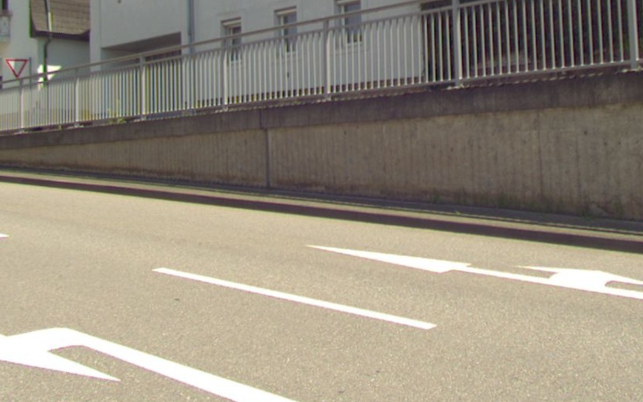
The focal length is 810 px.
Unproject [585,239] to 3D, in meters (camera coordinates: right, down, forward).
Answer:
(2.72, 0.39, 8.36)

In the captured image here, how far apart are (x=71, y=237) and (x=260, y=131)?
415cm

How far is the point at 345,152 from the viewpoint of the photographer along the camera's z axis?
39.8 feet

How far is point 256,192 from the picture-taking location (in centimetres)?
1351

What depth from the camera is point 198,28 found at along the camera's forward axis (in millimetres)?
23962

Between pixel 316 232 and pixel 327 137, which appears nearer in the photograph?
pixel 316 232

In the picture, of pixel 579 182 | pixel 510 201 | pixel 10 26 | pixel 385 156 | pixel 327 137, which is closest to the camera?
pixel 579 182

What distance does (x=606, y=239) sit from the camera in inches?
327

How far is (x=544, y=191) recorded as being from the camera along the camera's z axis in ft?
32.6

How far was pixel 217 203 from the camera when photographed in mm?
12508

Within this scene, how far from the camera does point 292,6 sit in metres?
21.4

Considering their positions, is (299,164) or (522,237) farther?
(299,164)

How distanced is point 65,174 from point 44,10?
14.7 metres

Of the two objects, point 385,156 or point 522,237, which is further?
point 385,156

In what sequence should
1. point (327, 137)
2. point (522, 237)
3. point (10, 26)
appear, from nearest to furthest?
point (522, 237) < point (327, 137) < point (10, 26)

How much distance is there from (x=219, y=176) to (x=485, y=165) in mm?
5334

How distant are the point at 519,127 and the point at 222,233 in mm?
3905

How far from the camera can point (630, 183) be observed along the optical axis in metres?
9.16

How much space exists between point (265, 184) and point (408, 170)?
2.97 metres

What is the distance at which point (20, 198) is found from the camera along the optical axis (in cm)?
1470

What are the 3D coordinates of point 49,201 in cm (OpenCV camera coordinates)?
(-460, -2, 1402)

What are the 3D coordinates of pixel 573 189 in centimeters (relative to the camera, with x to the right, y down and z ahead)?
(302, -13, 964)

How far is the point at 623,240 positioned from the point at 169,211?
6751 millimetres
